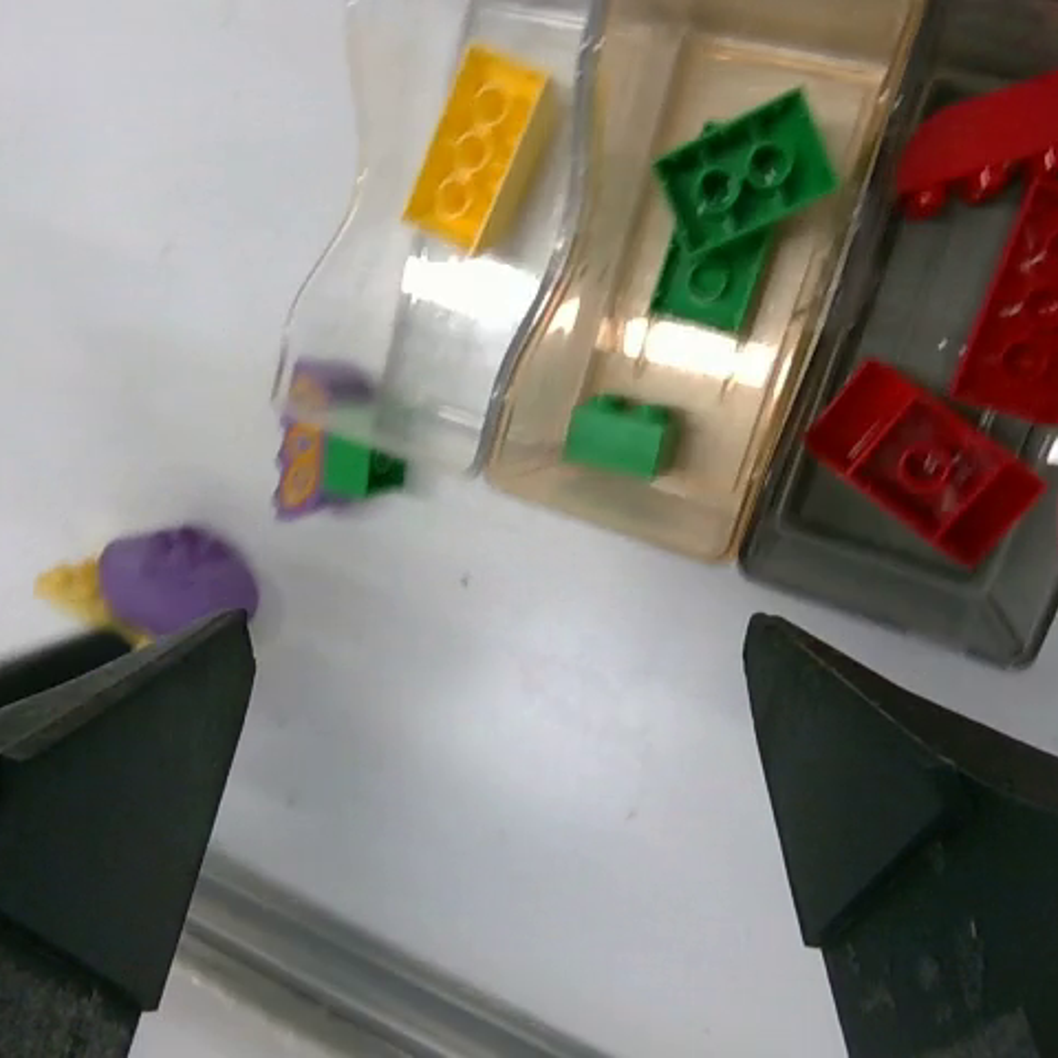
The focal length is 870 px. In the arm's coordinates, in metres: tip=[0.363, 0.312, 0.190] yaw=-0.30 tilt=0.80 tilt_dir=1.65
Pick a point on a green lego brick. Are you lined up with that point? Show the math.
Green lego brick: pixel (752, 170)
Spot straight below the gripper: (648, 536)
Error right in the image ~ 0.024 m
Error up in the image ~ 0.107 m
Image right, in the arm's axes = (cos(yaw), sin(yaw)) = (cos(-0.30), sin(-0.30)) = (0.955, -0.296)
Image up, in the arm's axes = (-sin(yaw), cos(yaw)) = (0.296, 0.955)
Move = error right * image right + error up * image up = 0.024 * (0.955, -0.296) + 0.107 * (0.296, 0.955) = (0.055, 0.095) m
New position = tip + move = (0.363, 0.312) + (0.055, 0.095) = (0.418, 0.407) m
Length of the move = sqrt(0.055**2 + 0.095**2) = 0.110 m
Lined up (within 0.02 m)? 0.110 >= 0.02, so no
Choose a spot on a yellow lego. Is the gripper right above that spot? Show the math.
Yellow lego: pixel (497, 122)
Spot straight below the gripper: (648, 536)
Error right in the image ~ -0.062 m
Error up in the image ~ 0.132 m
Image right, in the arm's axes = (cos(yaw), sin(yaw)) = (cos(-0.30), sin(-0.30)) = (0.955, -0.296)
Image up, in the arm's axes = (-sin(yaw), cos(yaw)) = (0.296, 0.955)
Move = error right * image right + error up * image up = -0.062 * (0.955, -0.296) + 0.132 * (0.296, 0.955) = (-0.020, 0.144) m
New position = tip + move = (0.363, 0.312) + (-0.020, 0.144) = (0.343, 0.456) m
Length of the move = sqrt((-0.020)**2 + 0.144**2) = 0.145 m
Lined up (within 0.02 m)? 0.145 >= 0.02, so no
